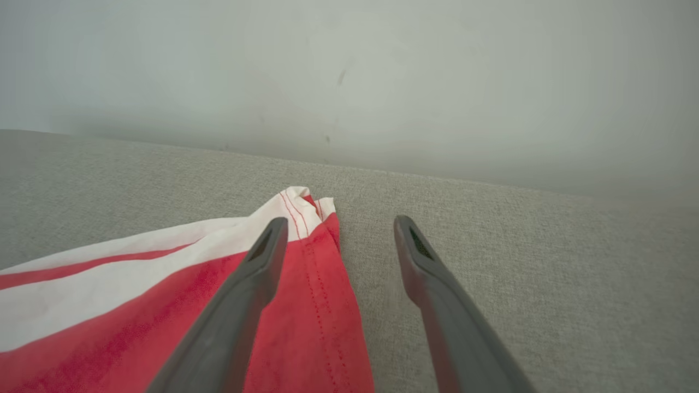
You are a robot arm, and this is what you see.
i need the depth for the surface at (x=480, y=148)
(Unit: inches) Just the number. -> 12
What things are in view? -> A striped cloth, a grey textured surface, a pale wall and two gripper fingers.
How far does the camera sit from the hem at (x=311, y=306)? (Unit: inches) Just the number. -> 5
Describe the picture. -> Two dark gripper fingers reach over a red and white striped cloth lying on a grey textured surface, with a pale wall behind.
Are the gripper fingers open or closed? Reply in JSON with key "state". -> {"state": "open"}
